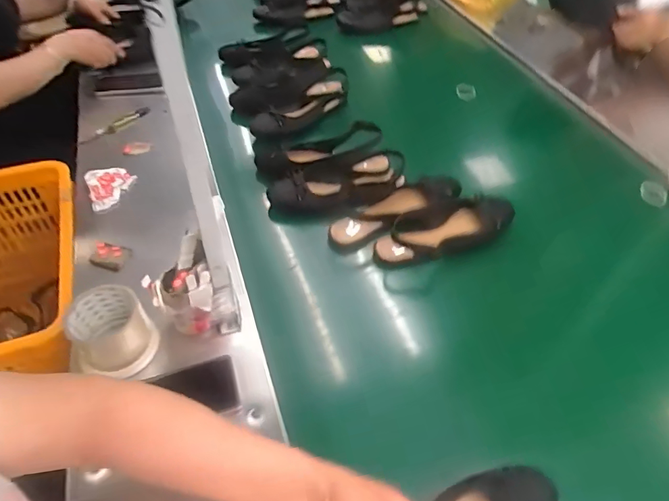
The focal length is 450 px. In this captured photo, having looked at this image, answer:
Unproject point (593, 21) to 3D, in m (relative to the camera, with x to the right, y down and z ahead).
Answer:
(0.771, -0.681, 1.342)

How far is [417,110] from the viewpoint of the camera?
65.11 inches

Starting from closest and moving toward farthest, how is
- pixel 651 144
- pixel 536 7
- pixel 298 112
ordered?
pixel 298 112, pixel 651 144, pixel 536 7

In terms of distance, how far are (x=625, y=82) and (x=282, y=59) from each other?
954 millimetres

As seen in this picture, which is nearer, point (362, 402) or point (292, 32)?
point (292, 32)

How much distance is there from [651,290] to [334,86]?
3.231ft

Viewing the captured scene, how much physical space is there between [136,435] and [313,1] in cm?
142.7

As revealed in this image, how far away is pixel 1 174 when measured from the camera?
2.861 ft

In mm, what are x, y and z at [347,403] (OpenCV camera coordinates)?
(41, 498, 1466)

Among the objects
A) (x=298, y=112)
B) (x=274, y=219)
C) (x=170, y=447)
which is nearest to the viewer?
(x=170, y=447)

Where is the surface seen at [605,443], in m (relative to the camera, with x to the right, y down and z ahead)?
(0.756, 0.538, 1.257)

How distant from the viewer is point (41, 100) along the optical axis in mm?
1158

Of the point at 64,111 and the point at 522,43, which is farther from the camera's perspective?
the point at 522,43

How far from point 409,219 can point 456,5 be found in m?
1.07

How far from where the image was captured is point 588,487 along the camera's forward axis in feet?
4.12

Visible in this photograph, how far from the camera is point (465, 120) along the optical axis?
1.62m

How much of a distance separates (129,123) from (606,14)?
1356 millimetres

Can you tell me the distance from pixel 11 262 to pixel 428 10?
4.345 feet

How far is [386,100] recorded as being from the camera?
5.427 ft

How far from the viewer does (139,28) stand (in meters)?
1.16

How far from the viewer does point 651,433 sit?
1.20 m

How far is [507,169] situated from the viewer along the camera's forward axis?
160.4 cm

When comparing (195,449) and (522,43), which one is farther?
(522,43)
